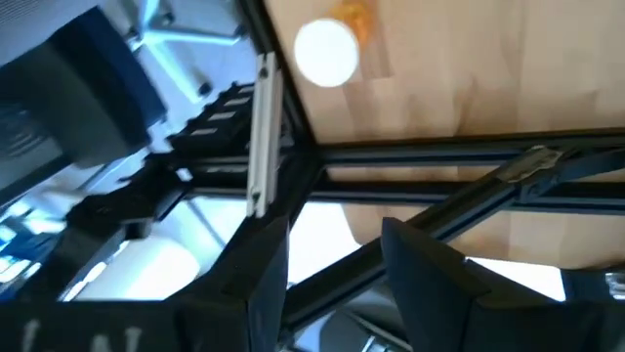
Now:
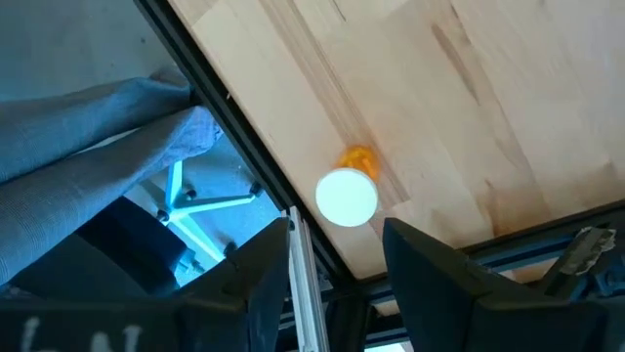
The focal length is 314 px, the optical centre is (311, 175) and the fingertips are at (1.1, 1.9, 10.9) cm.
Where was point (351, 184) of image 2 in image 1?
[335, 40]
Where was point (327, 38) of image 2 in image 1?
out of view
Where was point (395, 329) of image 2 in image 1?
[341, 193]
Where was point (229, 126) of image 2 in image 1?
out of view
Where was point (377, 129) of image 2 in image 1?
out of view
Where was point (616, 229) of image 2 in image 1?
[562, 152]
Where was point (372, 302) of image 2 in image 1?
[326, 166]
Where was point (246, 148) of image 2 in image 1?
out of view
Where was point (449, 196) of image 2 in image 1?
[431, 83]
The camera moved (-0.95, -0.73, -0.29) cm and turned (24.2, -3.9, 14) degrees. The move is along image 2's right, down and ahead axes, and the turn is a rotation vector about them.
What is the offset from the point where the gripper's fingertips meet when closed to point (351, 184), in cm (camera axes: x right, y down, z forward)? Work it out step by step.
Match in image 1: (335, 40)
Lens distortion: small
Corrected for the turn = (335, 40) rotated by (-24.2, 3.9, -14) degrees = (338, 175)
Parallax in x = 338 - 351 = -13 px
Pixels from centre = 338 - 311 = 27 px
Depth = (focal length * move right - pixels from centre * move ahead) / parallax = (314 * (-0.95) - 27 * (-0.29)) / (-13) = (-298.3 - (-7.83)) / (-13) = -290.47 / (-13) = 22.3 cm
Right of the camera = (x - centre x) * depth / focal length = (351 - 311) * 22.3 / 314 = 2.8 cm
Down from the camera = (y - centre y) * depth / focal length = (184 - 175) * 22.3 / 314 = 0.6 cm
Offset = (right, down, depth) - fingertips = (2.8, 0.6, 22.3) - (1.1, 1.9, 10.9) = (1.7, -1.3, 11.4) cm
Between the fingers? no
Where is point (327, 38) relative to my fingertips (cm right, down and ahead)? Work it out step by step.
Match in image 1: out of view, so can't triangulate
Depth by eye ≈ 24.7 cm
Right of the camera = (x - centre x) * depth / focal length = (327 - 311) * 24.7 / 314 = 1.3 cm
Down from the camera = (y - centre y) * depth / focal length = (38 - 175) * 24.7 / 314 = -10.8 cm
Offset = (right, down, depth) - fingertips = (1.3, -10.8, 24.7) - (1.1, 1.9, 10.9) = (0.2, -12.7, 13.8) cm
Between the fingers? no
